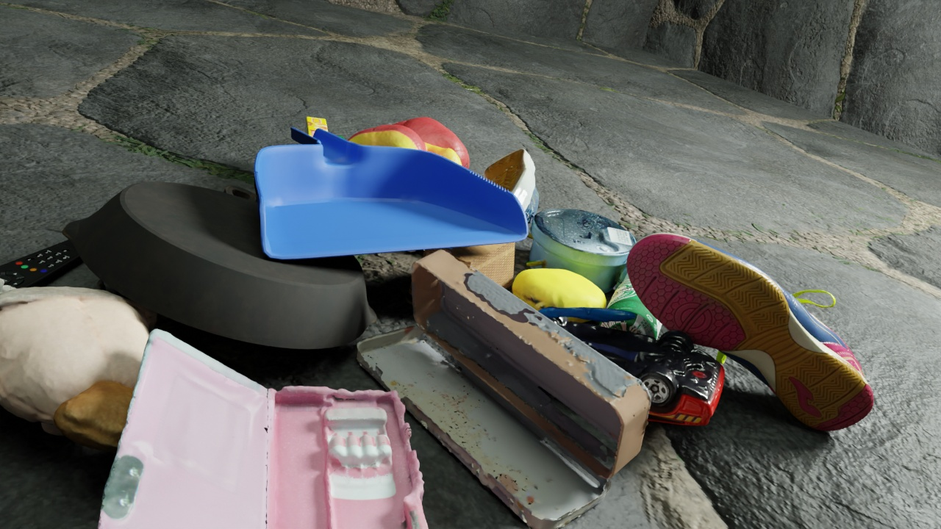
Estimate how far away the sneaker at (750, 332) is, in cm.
58.6
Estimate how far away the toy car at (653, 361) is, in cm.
55.1
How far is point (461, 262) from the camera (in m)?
0.621
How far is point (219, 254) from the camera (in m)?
0.579
